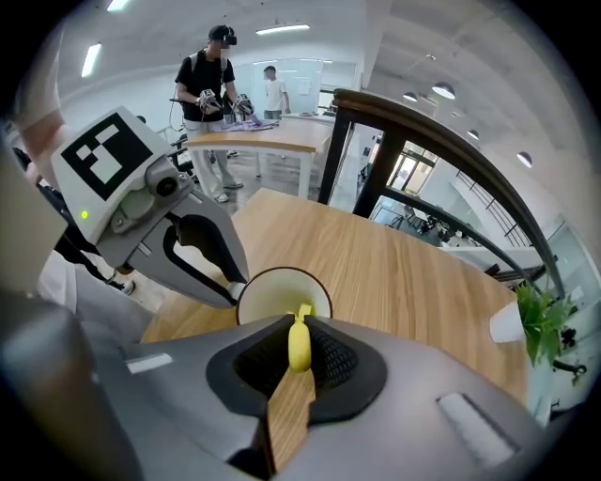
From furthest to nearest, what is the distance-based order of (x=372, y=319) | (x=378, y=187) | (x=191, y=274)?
1. (x=378, y=187)
2. (x=372, y=319)
3. (x=191, y=274)

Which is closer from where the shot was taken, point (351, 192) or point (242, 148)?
point (242, 148)

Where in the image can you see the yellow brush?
(299, 348)

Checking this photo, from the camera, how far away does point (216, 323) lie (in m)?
0.164

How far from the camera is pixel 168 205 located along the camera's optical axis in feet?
0.308

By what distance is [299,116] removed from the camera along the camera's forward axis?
1668 millimetres

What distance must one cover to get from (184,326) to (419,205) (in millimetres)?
638

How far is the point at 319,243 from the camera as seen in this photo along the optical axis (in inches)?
10.41

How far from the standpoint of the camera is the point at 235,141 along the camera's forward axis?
0.673 meters

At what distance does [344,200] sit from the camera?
1475mm

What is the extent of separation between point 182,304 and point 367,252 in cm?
33.1

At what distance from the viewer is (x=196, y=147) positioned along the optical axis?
0.745m

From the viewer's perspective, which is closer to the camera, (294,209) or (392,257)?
(392,257)

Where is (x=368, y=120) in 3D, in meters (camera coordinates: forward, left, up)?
(0.260, -0.169, 0.297)

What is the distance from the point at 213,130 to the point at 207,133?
8.2 cm

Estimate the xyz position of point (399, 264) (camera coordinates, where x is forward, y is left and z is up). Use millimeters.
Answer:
(250, -203, -42)

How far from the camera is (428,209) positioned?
363 millimetres

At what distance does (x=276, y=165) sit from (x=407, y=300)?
242.4 centimetres
